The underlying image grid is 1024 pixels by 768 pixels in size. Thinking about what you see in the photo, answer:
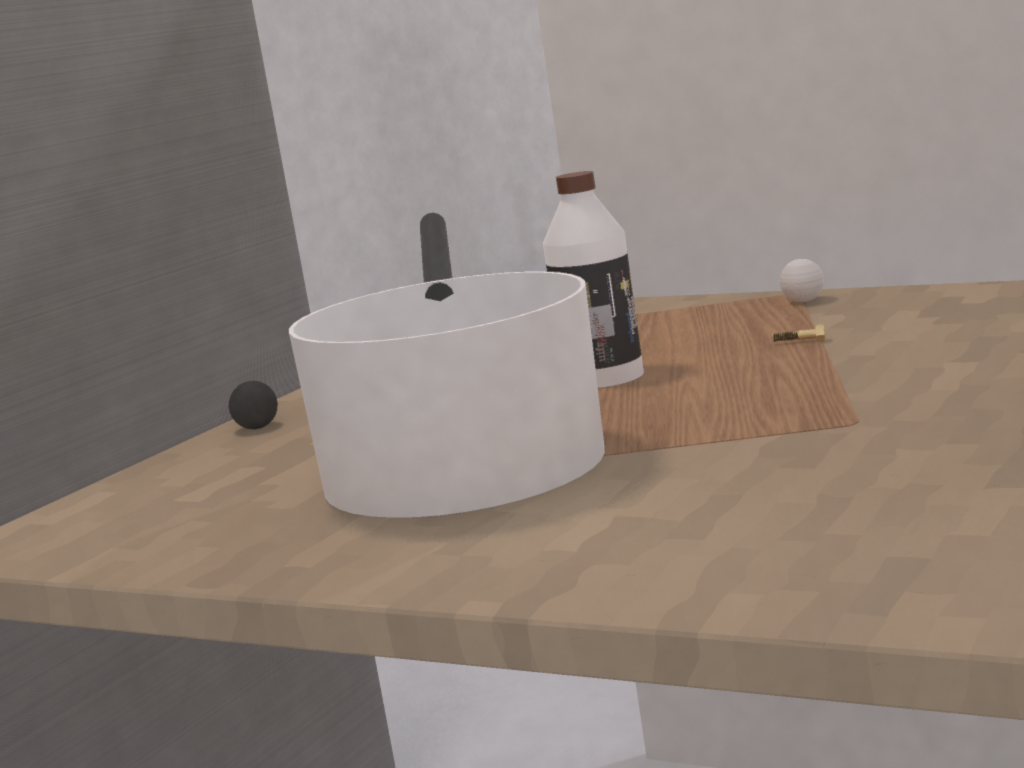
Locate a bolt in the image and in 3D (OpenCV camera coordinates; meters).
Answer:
(802, 334), at (0.236, -0.040, 1.254)

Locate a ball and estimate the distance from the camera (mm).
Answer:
(801,280), 1385 mm

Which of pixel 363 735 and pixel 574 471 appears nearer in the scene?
pixel 574 471

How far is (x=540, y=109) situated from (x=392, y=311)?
195.56 inches

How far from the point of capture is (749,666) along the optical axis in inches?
28.34

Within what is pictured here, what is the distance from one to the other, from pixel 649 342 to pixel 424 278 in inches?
10.68

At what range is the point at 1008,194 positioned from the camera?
1.58 m

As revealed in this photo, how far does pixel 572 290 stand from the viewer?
3.476 ft

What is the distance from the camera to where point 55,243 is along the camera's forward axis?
1.46 metres

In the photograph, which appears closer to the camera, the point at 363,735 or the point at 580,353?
the point at 580,353

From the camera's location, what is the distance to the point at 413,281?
5.48 metres

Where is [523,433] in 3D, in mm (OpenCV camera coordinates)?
(7, 31, 961)

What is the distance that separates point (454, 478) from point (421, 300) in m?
0.21

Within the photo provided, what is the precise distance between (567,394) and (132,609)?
0.977 feet

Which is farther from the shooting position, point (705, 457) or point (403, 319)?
point (403, 319)

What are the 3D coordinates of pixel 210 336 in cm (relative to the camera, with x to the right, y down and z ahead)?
(-32.1, -5.1, 164.4)

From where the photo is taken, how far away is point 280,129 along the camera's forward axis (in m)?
4.99

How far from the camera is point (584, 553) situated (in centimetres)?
85.9

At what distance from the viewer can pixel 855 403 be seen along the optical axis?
1.07 metres
